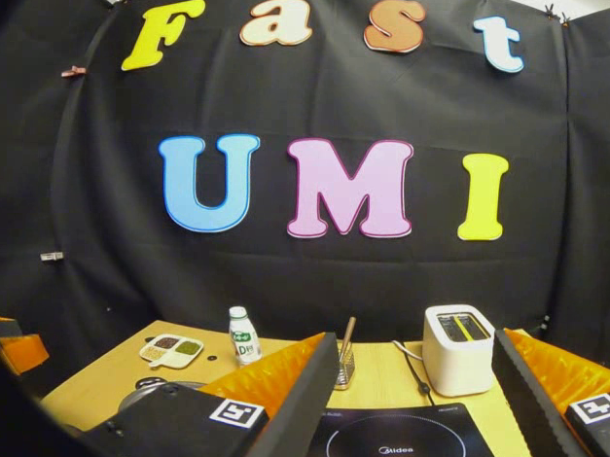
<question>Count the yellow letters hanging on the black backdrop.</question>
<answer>There are three yellow or cream letters if the pale one is included, but only two are bright yellow.</answer>
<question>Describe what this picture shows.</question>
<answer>A gripper with orange and black fingers faces a wooden table holding a cooktop, a toaster, a white bottle and a divided dish, with colourful letters spelling "Fast UMI" on a black cloth behind.</answer>
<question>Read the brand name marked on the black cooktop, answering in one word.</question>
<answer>Midea</answer>
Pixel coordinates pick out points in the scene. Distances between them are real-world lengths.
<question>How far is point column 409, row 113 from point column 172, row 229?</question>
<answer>865 millimetres</answer>
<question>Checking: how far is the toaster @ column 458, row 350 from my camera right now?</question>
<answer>475 millimetres</answer>
